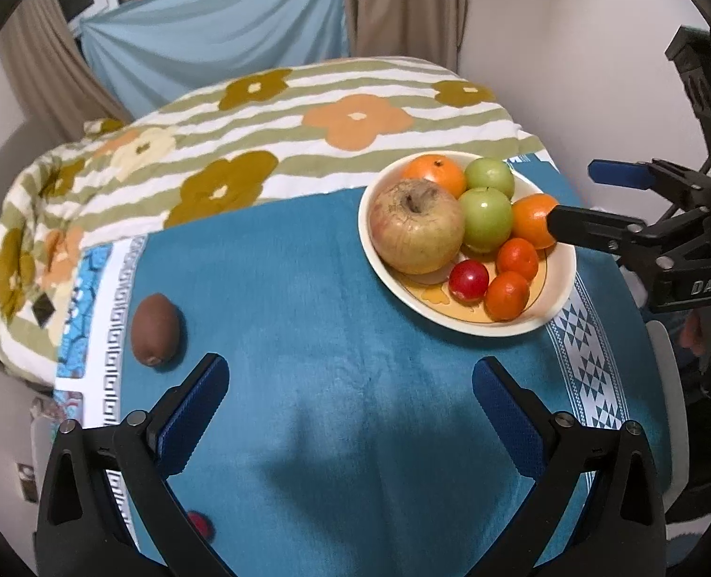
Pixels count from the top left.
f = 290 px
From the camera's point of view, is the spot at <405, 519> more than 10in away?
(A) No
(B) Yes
(A) No
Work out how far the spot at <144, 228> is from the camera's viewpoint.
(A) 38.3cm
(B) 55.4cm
(B) 55.4cm
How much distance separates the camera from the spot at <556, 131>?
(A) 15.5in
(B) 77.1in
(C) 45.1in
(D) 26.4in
(D) 26.4in
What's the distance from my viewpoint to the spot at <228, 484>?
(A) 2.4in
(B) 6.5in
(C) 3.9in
(B) 6.5in
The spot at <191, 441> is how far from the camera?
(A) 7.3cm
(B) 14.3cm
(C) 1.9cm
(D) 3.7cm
(A) 7.3cm
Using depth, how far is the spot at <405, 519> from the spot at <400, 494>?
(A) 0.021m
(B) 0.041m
(A) 0.021m
